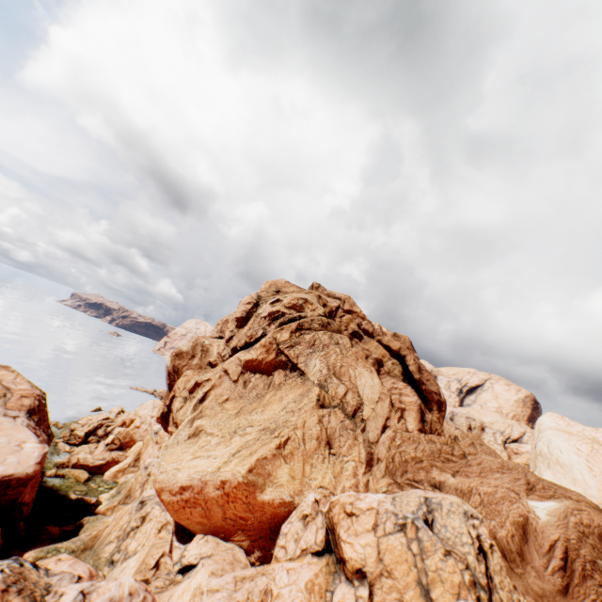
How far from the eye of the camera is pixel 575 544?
1708 cm

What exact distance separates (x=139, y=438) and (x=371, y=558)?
52649mm

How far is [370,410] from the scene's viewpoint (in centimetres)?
2973

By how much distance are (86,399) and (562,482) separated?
9127 centimetres

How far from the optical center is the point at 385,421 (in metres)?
30.0

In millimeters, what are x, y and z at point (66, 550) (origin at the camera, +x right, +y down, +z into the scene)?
(-19090, 20314, 24484)

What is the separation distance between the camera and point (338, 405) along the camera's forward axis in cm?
2839

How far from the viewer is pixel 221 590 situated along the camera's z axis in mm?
16750

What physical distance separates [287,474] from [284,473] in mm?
238

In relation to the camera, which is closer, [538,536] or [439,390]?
[538,536]

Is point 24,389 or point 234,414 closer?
point 234,414

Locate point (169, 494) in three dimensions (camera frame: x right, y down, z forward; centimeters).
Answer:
(-964, 1420, 2211)

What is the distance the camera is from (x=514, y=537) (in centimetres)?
1803

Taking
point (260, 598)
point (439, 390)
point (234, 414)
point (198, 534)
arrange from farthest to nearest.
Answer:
1. point (439, 390)
2. point (234, 414)
3. point (198, 534)
4. point (260, 598)

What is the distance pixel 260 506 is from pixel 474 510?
1464cm

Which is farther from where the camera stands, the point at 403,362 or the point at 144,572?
the point at 403,362

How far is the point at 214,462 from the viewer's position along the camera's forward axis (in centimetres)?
2353

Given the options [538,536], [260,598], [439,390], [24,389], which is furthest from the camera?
[439,390]

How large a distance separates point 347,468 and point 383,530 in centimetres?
692

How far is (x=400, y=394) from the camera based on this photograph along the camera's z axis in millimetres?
33812

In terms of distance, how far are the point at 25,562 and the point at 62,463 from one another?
136 feet

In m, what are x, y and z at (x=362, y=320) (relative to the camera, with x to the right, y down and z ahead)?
(8.10, 2.54, 39.59)

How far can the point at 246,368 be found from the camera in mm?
30656
